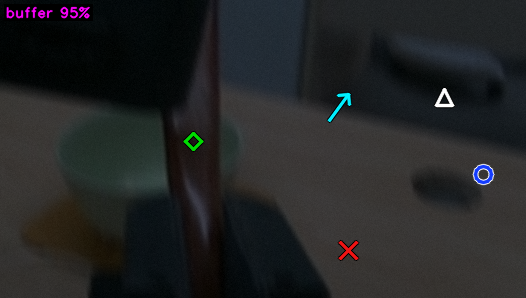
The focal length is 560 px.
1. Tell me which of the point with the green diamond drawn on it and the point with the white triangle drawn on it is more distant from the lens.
The point with the white triangle drawn on it.
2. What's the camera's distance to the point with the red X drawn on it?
38.8 cm.
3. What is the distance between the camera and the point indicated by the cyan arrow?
203.3 cm.
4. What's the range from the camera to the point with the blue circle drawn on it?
48.2 cm.
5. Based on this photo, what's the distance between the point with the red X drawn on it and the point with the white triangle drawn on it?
175.1 cm.
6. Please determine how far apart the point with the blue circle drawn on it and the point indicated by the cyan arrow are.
156.8 cm.
